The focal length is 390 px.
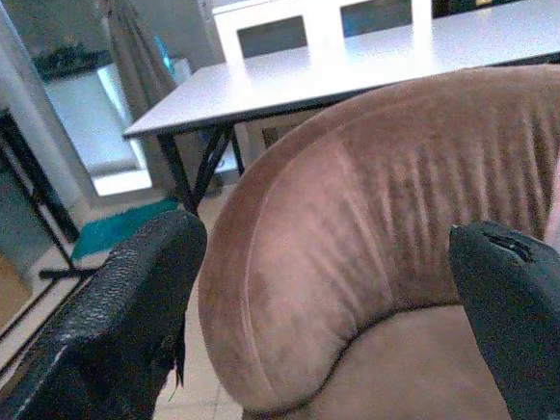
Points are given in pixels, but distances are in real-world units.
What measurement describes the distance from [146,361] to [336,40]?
1326 mm

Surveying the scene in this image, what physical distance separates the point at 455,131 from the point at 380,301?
0.310m

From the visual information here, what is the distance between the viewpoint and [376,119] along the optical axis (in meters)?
0.643

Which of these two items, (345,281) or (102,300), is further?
(345,281)

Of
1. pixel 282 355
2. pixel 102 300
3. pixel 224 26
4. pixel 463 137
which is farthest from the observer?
pixel 224 26

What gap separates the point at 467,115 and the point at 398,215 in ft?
0.641

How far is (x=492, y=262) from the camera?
79mm

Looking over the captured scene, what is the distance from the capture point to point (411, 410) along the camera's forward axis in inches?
21.00

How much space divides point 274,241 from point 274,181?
99 mm

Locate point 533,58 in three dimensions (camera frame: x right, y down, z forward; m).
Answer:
(0.470, -0.281, 0.700)

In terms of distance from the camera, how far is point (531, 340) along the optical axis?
0.218ft

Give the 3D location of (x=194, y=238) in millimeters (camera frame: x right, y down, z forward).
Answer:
(-21, 7, 97)

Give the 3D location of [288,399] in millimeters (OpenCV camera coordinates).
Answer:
(13, 268, 560)

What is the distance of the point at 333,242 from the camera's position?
608mm

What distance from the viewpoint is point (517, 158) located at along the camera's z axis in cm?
59.5

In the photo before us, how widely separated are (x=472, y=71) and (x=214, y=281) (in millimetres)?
550

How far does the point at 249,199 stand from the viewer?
590 millimetres

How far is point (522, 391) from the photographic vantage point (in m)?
0.070

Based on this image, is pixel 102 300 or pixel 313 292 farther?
pixel 313 292

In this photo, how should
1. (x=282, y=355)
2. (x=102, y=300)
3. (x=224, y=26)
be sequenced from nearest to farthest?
(x=102, y=300) < (x=282, y=355) < (x=224, y=26)

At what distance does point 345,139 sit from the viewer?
25.20 inches

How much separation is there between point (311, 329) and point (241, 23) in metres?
1.110
